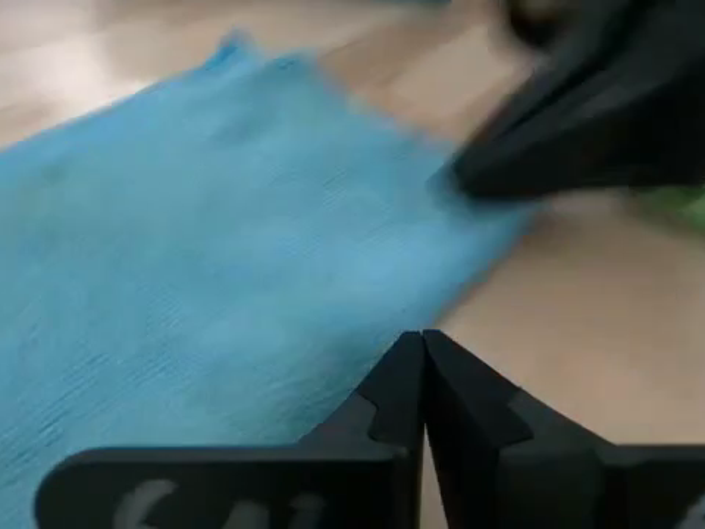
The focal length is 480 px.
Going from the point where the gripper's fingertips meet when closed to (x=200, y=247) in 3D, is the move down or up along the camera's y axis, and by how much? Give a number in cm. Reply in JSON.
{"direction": "up", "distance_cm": 2.5}

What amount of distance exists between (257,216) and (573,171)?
3.93 inches

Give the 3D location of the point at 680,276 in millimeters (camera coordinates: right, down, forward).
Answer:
(112, 4, 155)

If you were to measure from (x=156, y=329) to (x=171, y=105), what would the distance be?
0.116 metres

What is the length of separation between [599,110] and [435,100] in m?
0.109

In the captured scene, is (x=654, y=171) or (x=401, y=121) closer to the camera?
(x=654, y=171)

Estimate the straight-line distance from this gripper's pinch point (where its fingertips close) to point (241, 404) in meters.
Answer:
0.044

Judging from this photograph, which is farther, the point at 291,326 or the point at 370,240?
the point at 370,240

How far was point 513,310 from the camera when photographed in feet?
0.461

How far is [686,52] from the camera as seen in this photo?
0.117 metres

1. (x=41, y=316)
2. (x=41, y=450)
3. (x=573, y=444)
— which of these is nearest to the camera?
(x=573, y=444)

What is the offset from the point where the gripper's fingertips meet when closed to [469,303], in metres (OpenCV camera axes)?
(0.020, -0.008, 0.033)

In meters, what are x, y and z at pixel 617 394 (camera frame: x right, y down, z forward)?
(0.071, 0.035, 0.123)

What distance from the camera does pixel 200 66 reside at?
0.229 m

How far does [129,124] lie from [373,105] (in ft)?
0.338

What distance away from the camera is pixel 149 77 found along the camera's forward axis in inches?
8.72

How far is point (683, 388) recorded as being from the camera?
126 mm

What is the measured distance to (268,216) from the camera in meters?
0.158

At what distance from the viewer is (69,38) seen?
0.242 meters

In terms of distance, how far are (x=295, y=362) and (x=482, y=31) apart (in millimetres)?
256

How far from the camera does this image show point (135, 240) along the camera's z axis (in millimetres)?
147

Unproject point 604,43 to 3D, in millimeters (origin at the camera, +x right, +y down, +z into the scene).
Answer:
(74, -65, 135)

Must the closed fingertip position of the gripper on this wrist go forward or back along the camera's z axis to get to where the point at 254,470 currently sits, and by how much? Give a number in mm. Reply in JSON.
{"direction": "back", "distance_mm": 74}

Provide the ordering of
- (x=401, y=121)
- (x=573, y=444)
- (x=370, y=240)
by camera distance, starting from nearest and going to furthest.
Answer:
(x=573, y=444), (x=370, y=240), (x=401, y=121)

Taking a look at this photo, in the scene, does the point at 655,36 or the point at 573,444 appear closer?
the point at 573,444

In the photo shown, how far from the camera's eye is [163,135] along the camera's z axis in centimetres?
18.6
